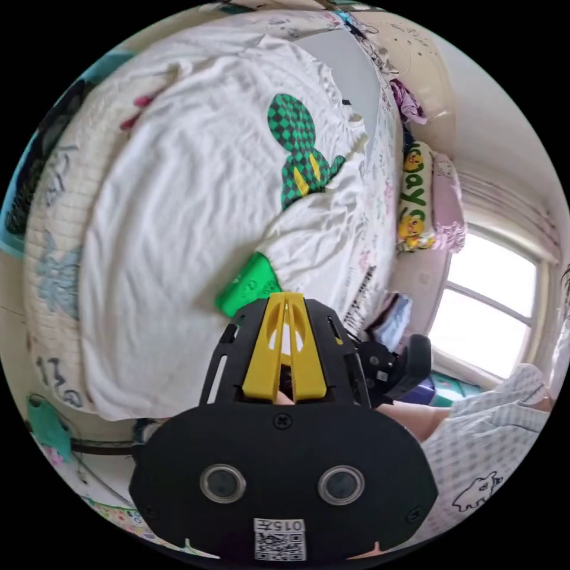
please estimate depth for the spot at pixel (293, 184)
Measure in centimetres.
Around 21.6 centimetres.

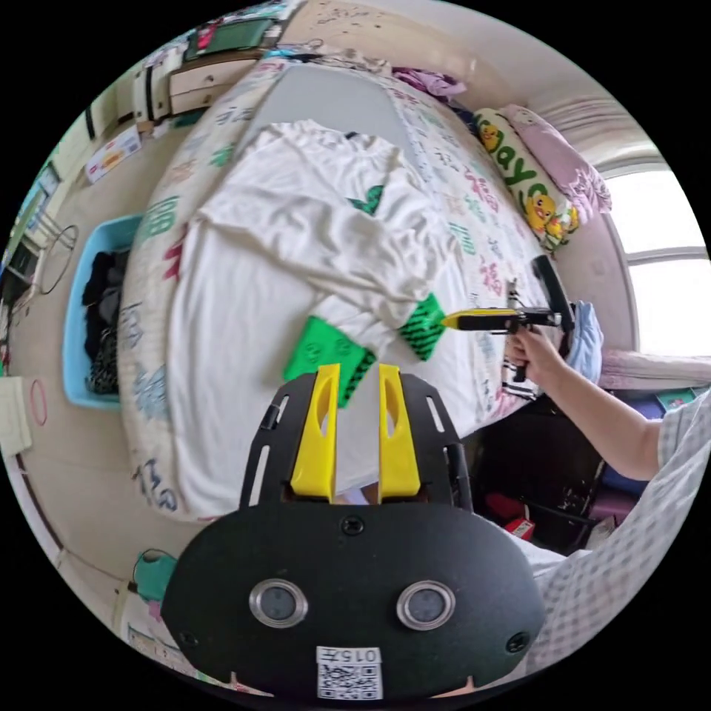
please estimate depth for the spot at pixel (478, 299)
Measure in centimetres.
Around 43.2 centimetres.

